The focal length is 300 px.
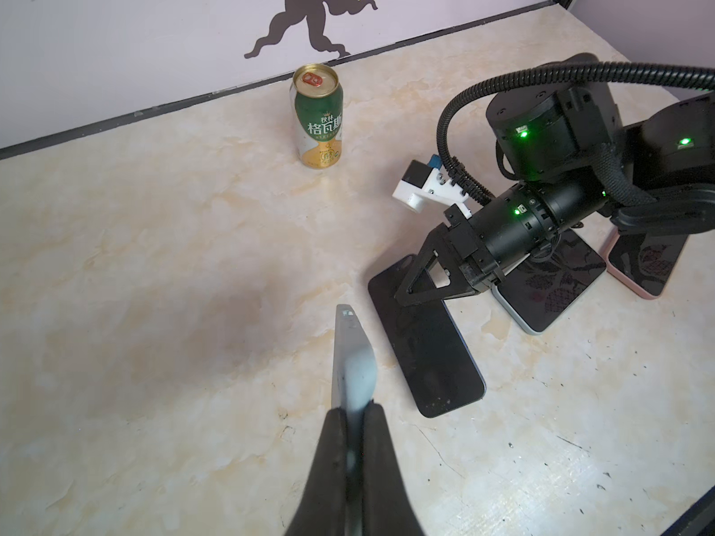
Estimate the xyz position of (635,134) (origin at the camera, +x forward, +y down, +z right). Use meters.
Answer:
(0.220, -0.091, 0.203)

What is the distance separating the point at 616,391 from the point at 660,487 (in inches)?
3.27

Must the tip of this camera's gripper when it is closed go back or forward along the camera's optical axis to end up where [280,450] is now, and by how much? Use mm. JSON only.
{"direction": "forward", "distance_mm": 206}

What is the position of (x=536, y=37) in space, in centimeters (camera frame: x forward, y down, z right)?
(59.9, -43.8, 36.1)

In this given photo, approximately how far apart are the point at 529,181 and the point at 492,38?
0.515 meters

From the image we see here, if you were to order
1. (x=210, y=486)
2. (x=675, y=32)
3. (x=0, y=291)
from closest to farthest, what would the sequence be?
(x=210, y=486) < (x=0, y=291) < (x=675, y=32)

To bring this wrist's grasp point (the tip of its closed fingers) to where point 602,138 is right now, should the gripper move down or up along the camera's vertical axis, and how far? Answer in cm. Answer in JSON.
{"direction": "up", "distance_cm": 12.7}

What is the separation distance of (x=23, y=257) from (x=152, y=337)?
7.87 inches

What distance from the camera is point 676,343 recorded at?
372mm

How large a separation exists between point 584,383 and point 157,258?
0.520 m

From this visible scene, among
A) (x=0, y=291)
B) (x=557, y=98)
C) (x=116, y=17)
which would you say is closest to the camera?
(x=557, y=98)

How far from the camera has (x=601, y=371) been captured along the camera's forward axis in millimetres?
353

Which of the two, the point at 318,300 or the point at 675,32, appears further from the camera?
the point at 675,32

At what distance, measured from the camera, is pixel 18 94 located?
1.279 ft

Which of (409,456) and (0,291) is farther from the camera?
(0,291)

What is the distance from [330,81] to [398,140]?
0.157 m

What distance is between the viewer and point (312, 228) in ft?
1.304

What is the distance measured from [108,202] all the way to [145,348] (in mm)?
205

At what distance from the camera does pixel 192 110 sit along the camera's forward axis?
464 mm

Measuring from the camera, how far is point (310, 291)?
365 mm

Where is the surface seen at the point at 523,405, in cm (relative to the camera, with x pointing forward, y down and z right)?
(33.4, 13.8, 17.8)

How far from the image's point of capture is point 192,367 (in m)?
0.324

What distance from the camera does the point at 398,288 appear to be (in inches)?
12.77

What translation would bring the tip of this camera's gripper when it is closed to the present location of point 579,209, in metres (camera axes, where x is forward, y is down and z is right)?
(0.149, -0.092, 0.182)

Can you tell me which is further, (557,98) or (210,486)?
(210,486)

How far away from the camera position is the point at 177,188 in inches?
16.04

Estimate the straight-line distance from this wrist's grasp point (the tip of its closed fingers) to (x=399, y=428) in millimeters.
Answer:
249
